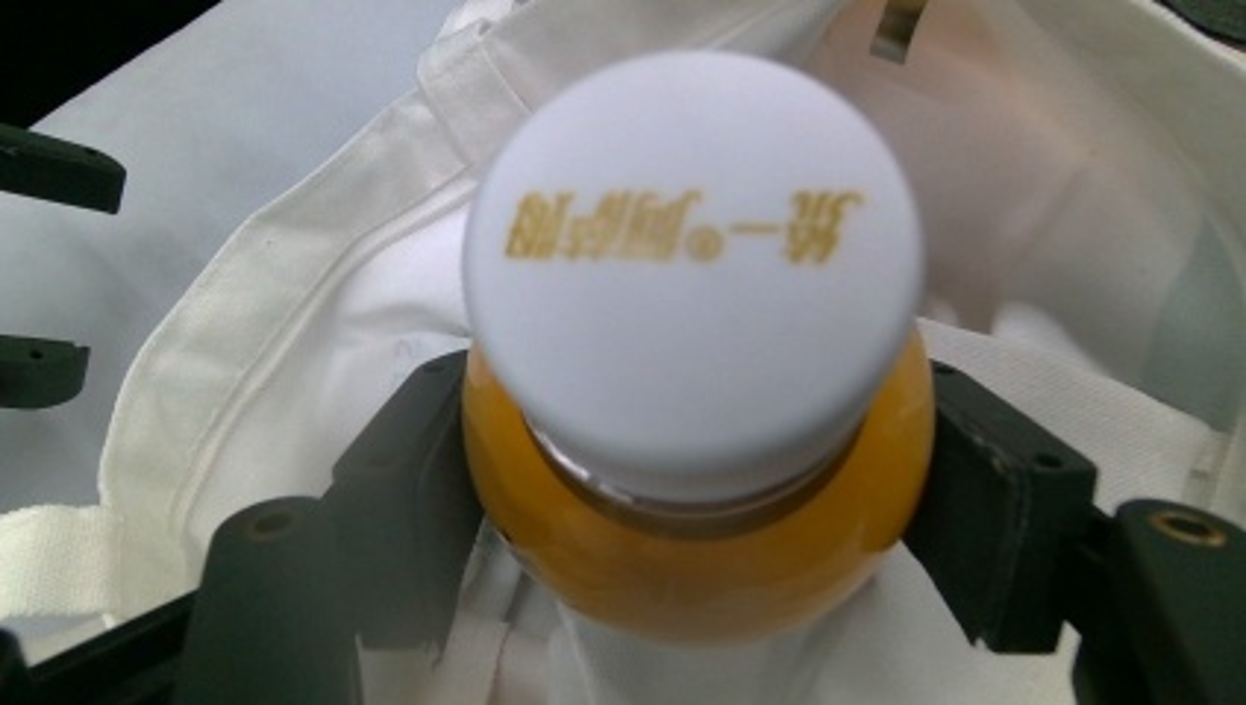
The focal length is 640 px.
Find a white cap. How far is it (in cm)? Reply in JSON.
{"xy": [694, 245], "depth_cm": 5.0}
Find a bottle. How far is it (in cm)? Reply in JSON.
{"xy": [697, 403], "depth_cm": 4.7}
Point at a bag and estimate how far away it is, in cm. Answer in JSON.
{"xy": [1056, 110], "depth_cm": 15.1}
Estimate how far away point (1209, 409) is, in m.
0.131
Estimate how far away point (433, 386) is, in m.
0.089
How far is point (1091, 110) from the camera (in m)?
0.143
